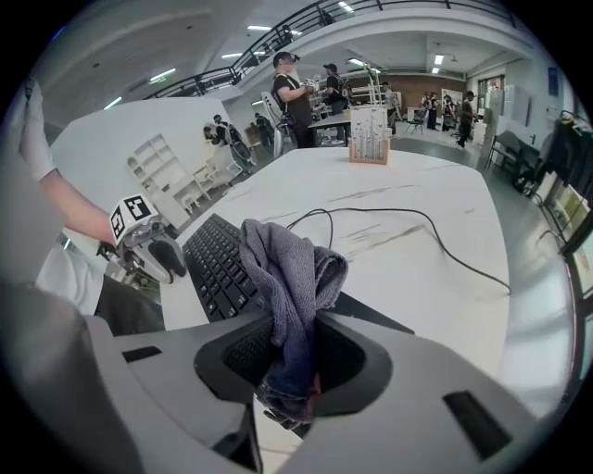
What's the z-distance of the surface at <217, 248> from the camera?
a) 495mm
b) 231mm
b

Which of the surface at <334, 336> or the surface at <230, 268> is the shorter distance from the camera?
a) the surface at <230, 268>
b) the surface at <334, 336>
b

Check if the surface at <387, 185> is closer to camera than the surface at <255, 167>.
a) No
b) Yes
b

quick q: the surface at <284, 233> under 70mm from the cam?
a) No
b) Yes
a

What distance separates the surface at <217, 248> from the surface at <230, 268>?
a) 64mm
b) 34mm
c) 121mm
a

